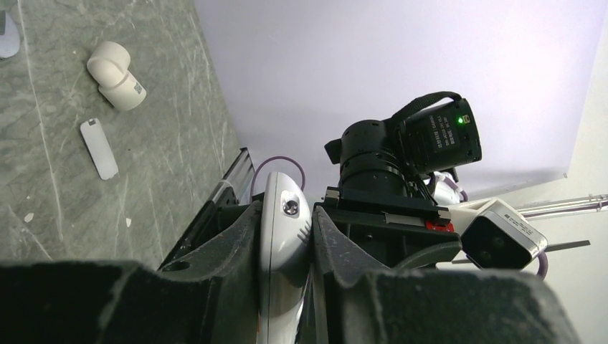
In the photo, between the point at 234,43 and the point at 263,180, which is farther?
the point at 263,180

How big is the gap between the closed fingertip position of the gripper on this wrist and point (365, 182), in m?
0.109

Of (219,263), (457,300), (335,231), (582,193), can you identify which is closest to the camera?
(457,300)

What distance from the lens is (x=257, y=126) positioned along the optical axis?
764 millimetres

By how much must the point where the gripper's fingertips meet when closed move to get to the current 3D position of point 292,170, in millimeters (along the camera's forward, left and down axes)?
(665, 23, -27)

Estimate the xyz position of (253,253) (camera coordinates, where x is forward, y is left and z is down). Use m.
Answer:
(0.101, 0.016, 0.026)

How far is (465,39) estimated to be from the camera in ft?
2.208

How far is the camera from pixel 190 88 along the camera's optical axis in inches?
21.62

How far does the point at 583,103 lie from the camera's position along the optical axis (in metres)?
0.758

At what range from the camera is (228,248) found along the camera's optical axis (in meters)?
0.091

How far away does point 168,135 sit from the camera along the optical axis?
0.451 metres

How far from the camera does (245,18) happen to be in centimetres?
66.2

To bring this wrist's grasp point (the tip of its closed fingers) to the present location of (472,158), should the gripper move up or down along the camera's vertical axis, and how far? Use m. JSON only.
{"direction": "up", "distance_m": 0.031}

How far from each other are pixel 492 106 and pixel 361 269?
82.9cm

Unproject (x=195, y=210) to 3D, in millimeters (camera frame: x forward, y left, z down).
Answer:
(488, 170, 57)

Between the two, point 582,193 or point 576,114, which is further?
point 582,193

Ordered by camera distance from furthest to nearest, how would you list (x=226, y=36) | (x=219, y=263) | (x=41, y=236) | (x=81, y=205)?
(x=226, y=36)
(x=81, y=205)
(x=41, y=236)
(x=219, y=263)

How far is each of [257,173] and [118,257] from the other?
20.91 inches

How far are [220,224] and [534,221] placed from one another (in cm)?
83.9

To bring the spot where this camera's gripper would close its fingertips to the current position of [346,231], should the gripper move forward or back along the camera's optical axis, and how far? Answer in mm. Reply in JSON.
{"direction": "forward", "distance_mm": 52}

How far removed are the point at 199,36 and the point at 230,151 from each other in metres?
0.245

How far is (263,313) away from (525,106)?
88.4 centimetres

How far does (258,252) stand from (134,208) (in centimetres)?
30.4

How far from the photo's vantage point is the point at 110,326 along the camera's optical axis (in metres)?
0.032

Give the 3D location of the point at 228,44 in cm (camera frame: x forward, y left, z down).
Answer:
(68.3, 16.6, -28.6)

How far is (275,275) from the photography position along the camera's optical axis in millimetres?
100

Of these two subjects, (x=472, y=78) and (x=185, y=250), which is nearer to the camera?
(x=185, y=250)
